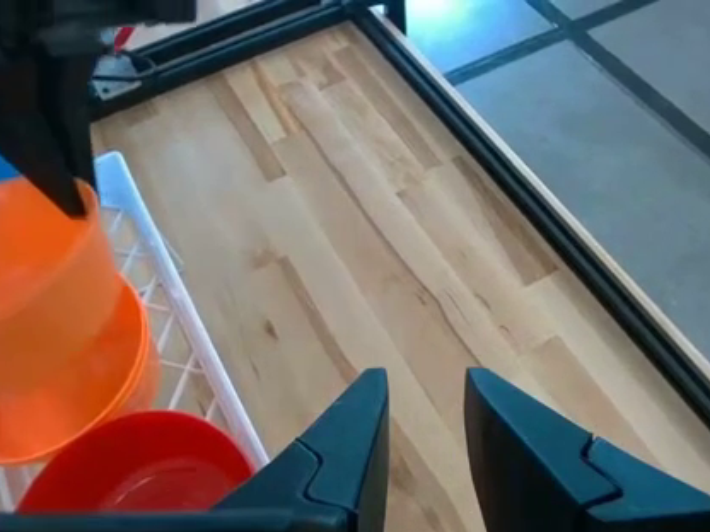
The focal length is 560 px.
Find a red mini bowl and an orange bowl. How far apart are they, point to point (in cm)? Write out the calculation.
Red mini bowl: at (157, 462), depth: about 29.8 cm
Orange bowl: at (14, 432), depth: about 27.7 cm
Difference in the image plane: about 6.7 cm
Depth difference = 29.8 - 27.7 = 2.1 cm
Straight-line distance = sqrt(difference in the image plane^2 + depth difference^2) = sqrt(6.7^2 + 2.1^2) = 7.0 cm
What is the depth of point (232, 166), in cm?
61.7
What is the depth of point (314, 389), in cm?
48.5
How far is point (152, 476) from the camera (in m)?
0.300
